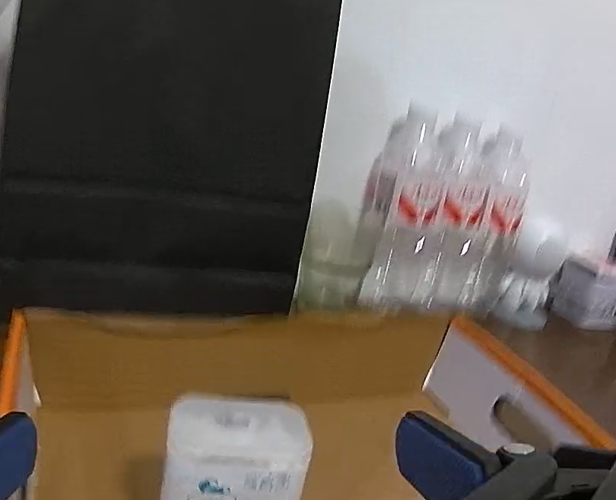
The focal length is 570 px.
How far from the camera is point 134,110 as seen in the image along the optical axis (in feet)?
1.348

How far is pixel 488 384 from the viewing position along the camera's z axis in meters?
0.404

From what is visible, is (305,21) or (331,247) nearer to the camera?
(305,21)

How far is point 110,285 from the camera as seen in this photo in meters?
0.443

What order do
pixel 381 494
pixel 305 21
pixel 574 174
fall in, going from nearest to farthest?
pixel 381 494, pixel 305 21, pixel 574 174

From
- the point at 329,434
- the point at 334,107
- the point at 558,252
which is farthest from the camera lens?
the point at 558,252

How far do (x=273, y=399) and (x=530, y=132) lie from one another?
484 mm

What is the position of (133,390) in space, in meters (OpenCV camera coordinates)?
(-0.117, 0.095, 0.361)

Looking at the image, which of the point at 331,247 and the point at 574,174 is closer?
the point at 331,247

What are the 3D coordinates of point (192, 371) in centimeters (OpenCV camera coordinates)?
(-7.8, 8.3, 37.3)

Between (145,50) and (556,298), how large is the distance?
64.1 centimetres

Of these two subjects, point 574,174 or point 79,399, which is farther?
point 574,174

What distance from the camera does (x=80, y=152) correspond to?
1.329 ft

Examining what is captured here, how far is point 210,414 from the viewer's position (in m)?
0.244

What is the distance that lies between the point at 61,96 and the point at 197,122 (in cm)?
10.8

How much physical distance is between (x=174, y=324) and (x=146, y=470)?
98mm

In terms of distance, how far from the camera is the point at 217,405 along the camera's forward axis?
0.251 meters

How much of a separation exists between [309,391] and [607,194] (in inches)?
23.41

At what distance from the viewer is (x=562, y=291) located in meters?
0.754

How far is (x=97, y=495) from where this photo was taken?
11.05 inches

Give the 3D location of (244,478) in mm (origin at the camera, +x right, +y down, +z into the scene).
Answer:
(-25, 97, 226)

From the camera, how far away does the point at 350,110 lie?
590 millimetres

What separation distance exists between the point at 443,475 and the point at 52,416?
302 millimetres
